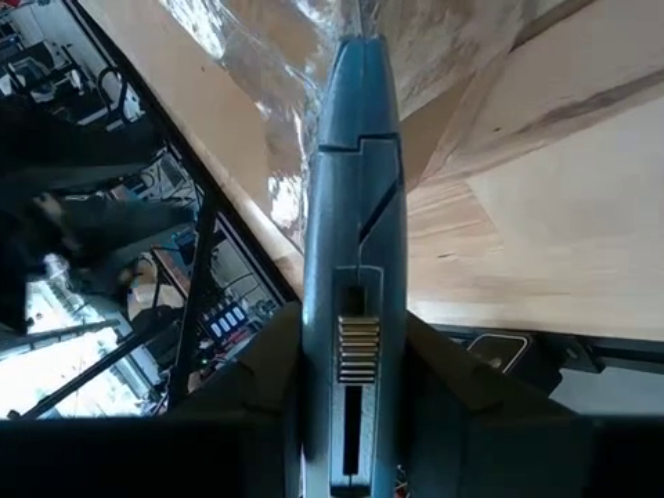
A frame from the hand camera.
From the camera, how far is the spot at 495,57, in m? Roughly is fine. 0.17 metres.
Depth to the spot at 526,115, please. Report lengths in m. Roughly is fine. 0.18 metres.
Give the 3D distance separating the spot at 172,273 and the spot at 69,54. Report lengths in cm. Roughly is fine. 312 centimetres.
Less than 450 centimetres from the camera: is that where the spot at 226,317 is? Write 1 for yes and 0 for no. 1
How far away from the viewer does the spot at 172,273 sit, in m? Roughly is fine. 1.97 metres.
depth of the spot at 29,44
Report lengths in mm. 3737 millimetres.
